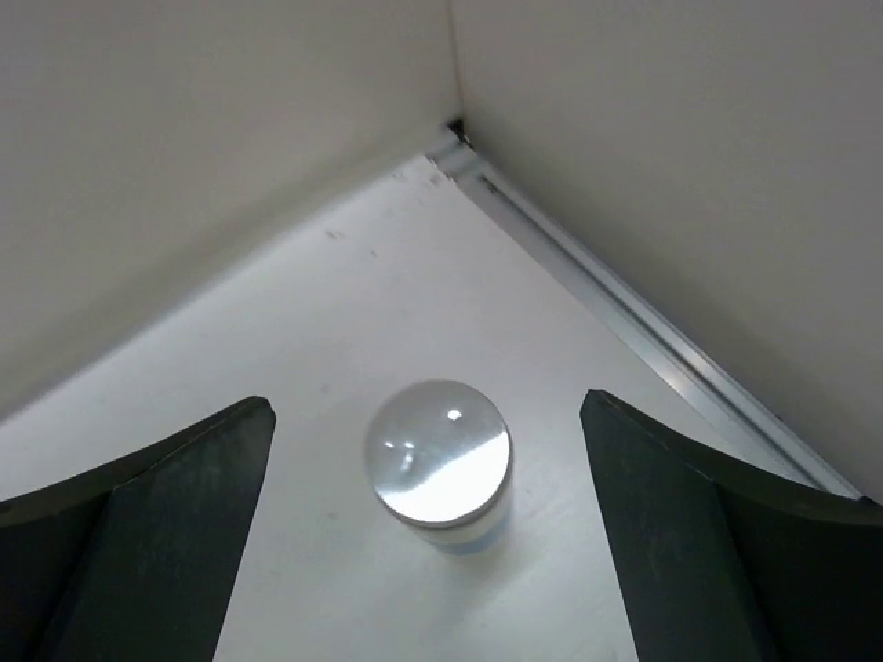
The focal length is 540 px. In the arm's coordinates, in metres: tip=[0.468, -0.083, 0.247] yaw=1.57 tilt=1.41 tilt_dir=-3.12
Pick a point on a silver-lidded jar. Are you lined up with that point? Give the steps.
Silver-lidded jar: pixel (439, 458)
Going straight down, the gripper lands at: (462, 479)
Offset right in the picture ≈ -0.009 m
Offset up in the picture ≈ 0.009 m
Picture right, in the arm's axes = (cos(yaw), sin(yaw)) = (cos(1.57), sin(1.57)) = (0.001, 1.000)
Picture up, in the arm's axes = (-sin(yaw), cos(yaw)) = (-1.000, 0.001)
Move = offset right · picture right + offset up · picture up = -0.009 · (0.001, 1.000) + 0.009 · (-1.000, 0.001) = (-0.009, -0.009) m
Goal = tip + move = (0.468, -0.083) + (-0.009, -0.009) = (0.459, -0.092) m
Length of the move = √((-0.009)² + (-0.009)²) = 0.013 m
Lined up (within 0.02 m)? 0.013 < 0.02, so yes
